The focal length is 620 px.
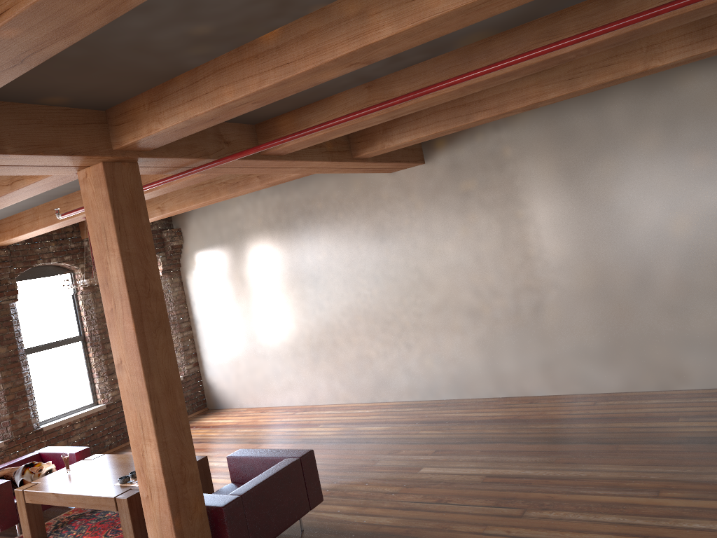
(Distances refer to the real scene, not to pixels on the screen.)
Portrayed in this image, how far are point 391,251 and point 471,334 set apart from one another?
1.53 m

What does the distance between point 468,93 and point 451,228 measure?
11.5 ft

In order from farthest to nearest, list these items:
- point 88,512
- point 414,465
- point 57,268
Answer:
point 57,268 → point 88,512 → point 414,465

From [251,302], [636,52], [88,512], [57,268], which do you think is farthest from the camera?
[251,302]

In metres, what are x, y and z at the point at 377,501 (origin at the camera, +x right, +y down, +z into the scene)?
(0.16, 2.26, 5.37)

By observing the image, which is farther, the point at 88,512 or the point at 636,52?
the point at 88,512

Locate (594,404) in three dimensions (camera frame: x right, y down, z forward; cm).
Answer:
(257, 179, 677)

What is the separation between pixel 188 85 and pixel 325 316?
19.2ft

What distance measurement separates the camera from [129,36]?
2.98 meters

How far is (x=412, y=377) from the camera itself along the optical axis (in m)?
8.42

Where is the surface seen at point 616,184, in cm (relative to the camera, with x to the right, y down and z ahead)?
(284, -61, 682)

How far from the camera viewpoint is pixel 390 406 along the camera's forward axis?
8.39 meters

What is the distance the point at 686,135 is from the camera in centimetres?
642

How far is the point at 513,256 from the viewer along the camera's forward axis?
296 inches

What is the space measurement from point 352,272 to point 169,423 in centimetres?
478

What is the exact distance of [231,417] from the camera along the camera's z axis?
9.62 meters

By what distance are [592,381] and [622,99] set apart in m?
3.19

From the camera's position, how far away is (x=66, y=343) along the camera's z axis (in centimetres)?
888

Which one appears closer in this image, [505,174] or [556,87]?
[556,87]

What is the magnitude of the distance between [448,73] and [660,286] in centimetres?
389

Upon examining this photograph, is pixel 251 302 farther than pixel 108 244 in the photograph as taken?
Yes

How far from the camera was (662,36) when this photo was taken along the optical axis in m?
4.91

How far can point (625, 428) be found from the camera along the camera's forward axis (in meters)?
5.89
